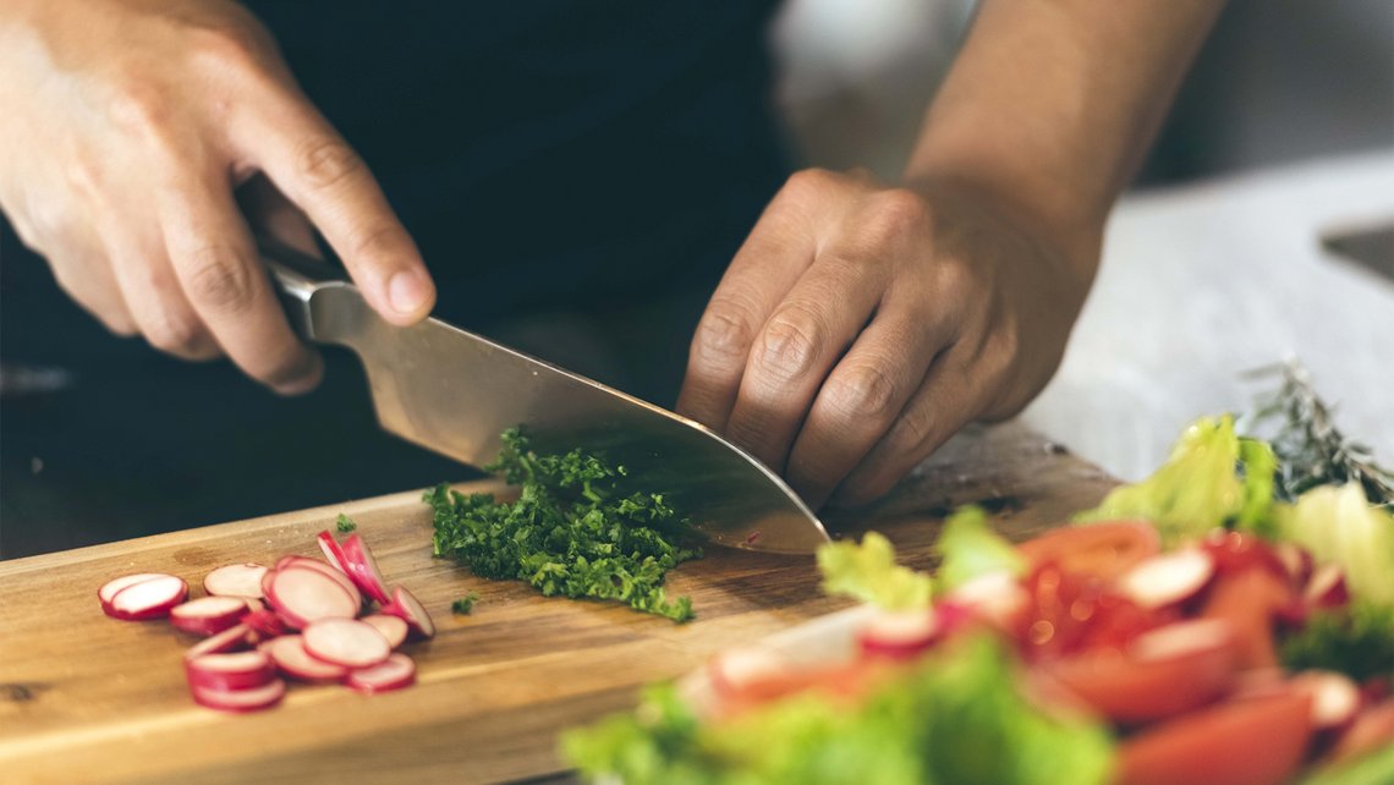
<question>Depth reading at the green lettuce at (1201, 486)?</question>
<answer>592 millimeters</answer>
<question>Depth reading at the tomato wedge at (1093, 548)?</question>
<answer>525 millimeters</answer>
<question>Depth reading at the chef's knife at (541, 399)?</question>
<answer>699 millimeters</answer>
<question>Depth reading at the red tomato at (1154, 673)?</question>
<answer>442 millimeters</answer>
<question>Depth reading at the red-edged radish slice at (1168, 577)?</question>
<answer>484 millimeters</answer>
